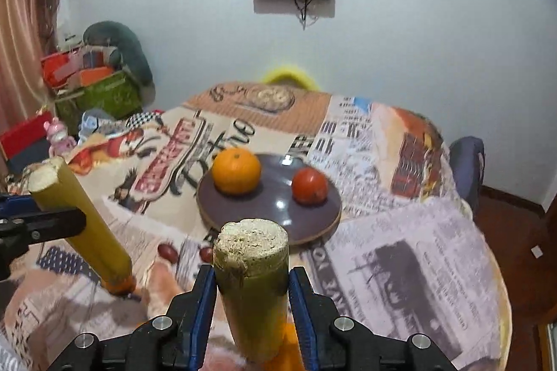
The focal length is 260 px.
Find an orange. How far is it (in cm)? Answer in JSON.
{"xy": [237, 167], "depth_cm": 33.1}
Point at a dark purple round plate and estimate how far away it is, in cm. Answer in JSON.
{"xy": [305, 223], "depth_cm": 31.9}
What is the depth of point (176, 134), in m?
0.514
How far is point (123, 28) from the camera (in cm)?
115.9
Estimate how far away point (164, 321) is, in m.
0.075
